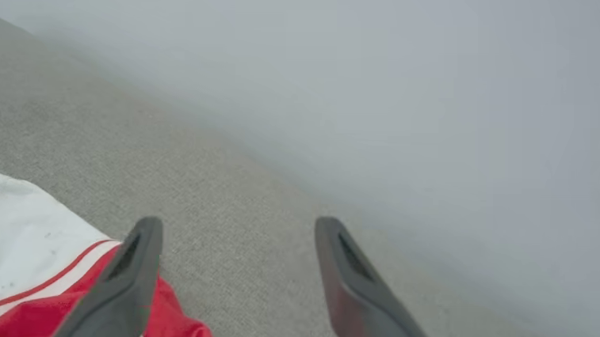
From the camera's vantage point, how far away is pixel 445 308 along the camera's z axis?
1.094 ft

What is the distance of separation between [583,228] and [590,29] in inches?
7.79

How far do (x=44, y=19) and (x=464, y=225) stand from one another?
79.5cm

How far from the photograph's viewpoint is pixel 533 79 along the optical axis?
40.6 centimetres

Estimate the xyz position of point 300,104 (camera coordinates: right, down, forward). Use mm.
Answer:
(-1, -83, 524)

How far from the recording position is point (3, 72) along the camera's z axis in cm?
39.1

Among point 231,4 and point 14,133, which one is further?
point 231,4

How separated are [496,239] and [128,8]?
604 millimetres

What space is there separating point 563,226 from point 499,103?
0.152 m

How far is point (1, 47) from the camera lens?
43.2cm

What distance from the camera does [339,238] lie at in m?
0.096

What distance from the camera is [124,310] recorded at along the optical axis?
0.073 metres

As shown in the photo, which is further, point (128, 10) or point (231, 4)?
point (128, 10)

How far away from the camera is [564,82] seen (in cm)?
39.6

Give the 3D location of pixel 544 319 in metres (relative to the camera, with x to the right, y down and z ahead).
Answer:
(0.296, 0.184, 0.498)

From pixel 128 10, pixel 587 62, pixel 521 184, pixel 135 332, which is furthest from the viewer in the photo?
pixel 128 10

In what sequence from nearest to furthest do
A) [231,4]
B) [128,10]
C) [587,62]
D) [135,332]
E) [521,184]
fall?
1. [135,332]
2. [587,62]
3. [521,184]
4. [231,4]
5. [128,10]

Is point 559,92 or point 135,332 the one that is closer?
point 135,332

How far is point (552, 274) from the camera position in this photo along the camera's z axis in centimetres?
47.2

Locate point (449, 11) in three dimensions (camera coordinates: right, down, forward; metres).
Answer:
(0.141, -0.151, 0.412)

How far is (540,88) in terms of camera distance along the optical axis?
407mm

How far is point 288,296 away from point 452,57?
0.976ft

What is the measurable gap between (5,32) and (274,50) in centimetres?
36.0
